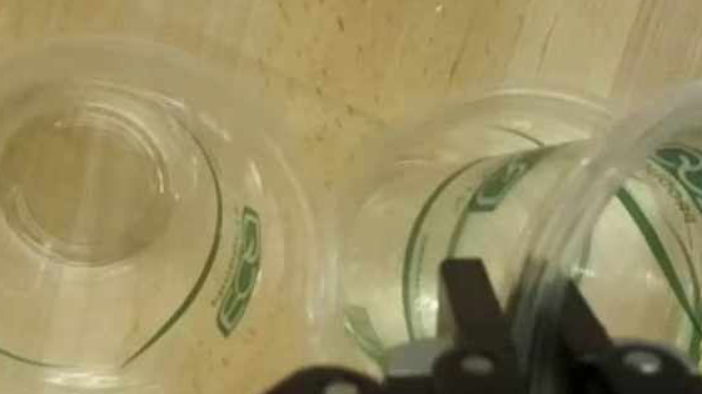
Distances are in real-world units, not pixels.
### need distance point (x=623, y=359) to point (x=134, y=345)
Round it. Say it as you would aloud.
twenty-one centimetres

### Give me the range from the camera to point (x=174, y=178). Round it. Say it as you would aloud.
twenty-nine centimetres

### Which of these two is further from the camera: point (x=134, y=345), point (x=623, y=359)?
point (x=134, y=345)

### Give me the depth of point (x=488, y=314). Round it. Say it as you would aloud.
fourteen centimetres

